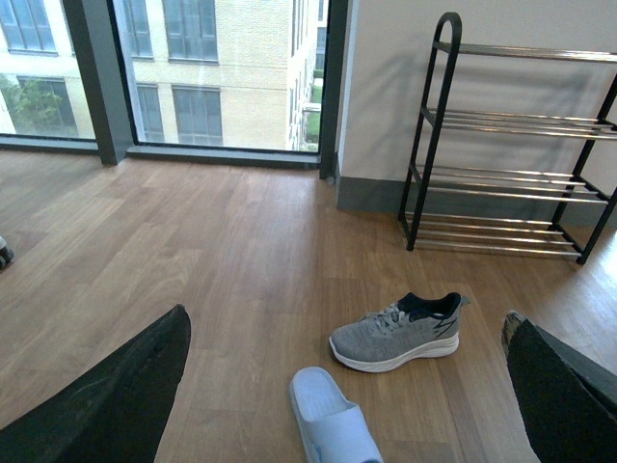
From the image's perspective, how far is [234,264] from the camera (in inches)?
38.68

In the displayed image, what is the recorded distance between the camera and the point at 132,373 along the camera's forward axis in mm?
73

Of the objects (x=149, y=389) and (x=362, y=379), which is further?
(x=362, y=379)

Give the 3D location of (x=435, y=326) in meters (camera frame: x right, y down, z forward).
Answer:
(0.224, 0.157, 0.675)

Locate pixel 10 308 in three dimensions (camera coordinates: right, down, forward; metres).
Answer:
(-0.644, 0.153, 0.823)

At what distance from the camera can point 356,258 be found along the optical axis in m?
1.018

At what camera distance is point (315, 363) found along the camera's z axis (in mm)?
716

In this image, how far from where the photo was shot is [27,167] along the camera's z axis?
1.555 m

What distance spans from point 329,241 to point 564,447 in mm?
1019

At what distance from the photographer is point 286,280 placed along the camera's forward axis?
929 millimetres

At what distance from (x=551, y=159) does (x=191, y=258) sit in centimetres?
108.1

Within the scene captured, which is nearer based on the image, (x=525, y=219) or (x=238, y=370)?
(x=238, y=370)

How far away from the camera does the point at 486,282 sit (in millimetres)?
940

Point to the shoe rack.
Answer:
(511, 145)

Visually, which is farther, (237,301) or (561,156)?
(561,156)

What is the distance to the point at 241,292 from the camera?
0.887 meters

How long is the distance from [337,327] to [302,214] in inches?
20.52

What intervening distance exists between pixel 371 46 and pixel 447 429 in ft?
3.023

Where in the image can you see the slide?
[333,424]
